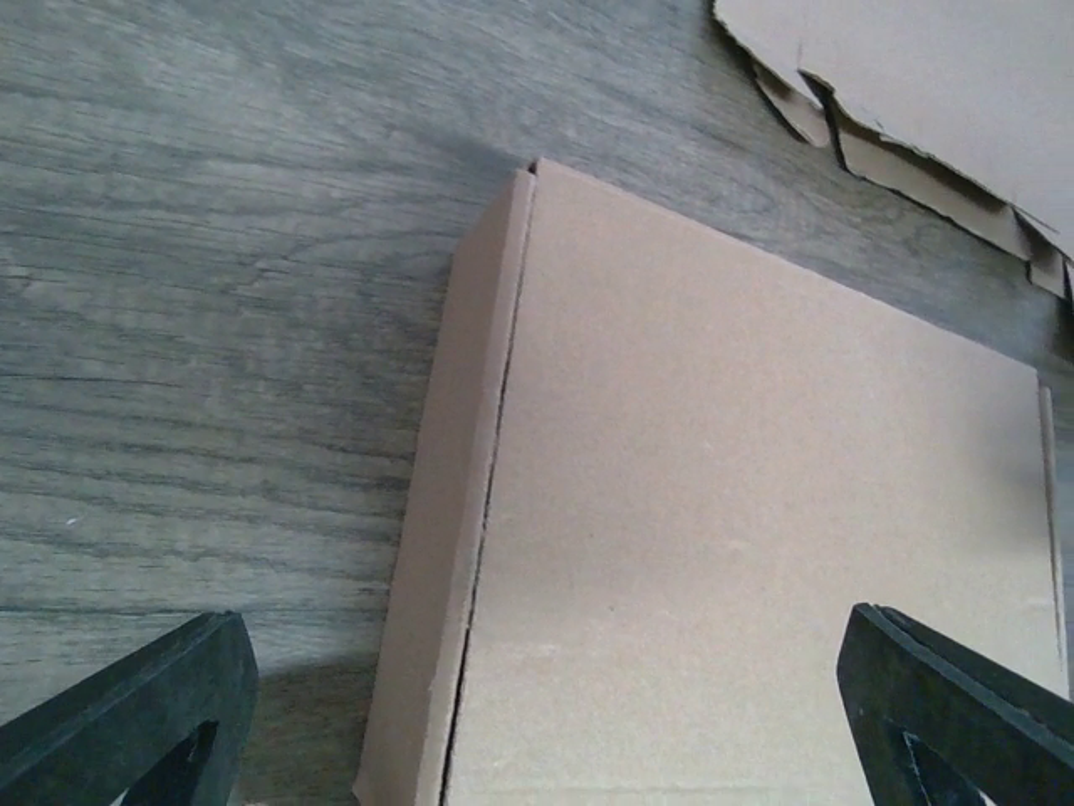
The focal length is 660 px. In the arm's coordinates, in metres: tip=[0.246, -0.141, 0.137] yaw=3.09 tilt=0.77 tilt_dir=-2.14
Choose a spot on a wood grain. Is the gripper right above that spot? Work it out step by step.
Wood grain: at (244, 185)
Where the gripper would land: (371, 598)
Gap right in the picture ≈ -0.049 m
Gap up in the picture ≈ 0.133 m
Picture right, in the arm's axes = (cos(yaw), sin(yaw)) = (cos(3.09), sin(3.09)) = (-0.999, 0.052)
Picture up, in the arm's axes = (-sin(yaw), cos(yaw)) = (-0.052, -0.999)
Move = gap right × picture right + gap up × picture up = -0.049 × (-0.999, 0.052) + 0.133 × (-0.052, -0.999) = (0.042, -0.135) m
Goal = tip + move = (0.246, -0.141) + (0.042, -0.135) = (0.288, -0.276) m
Distance to move = √(0.042² + (-0.135)²) = 0.141 m
Lined up (within 0.02 m)? 0.141 ≥ 0.02, so no
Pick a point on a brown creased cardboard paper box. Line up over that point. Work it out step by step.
Brown creased cardboard paper box: at (692, 449)
Where the gripper would land: (371, 598)
Gap right in the picture ≈ 0.081 m
Gap up in the picture ≈ 0.043 m
Picture right, in the arm's axes = (cos(yaw), sin(yaw)) = (cos(3.09), sin(3.09)) = (-0.999, 0.052)
Picture up, in the arm's axes = (-sin(yaw), cos(yaw)) = (-0.052, -0.999)
Move = gap right × picture right + gap up × picture up = 0.081 × (-0.999, 0.052) + 0.043 × (-0.052, -0.999) = (-0.083, -0.039) m
Goal = tip + move = (0.246, -0.141) + (-0.083, -0.039) = (0.163, -0.180) m
Distance to move = √((-0.083)² + (-0.039)²) = 0.092 m
Already lined up (within 0.02 m)? 0.092 ≥ 0.02, so no
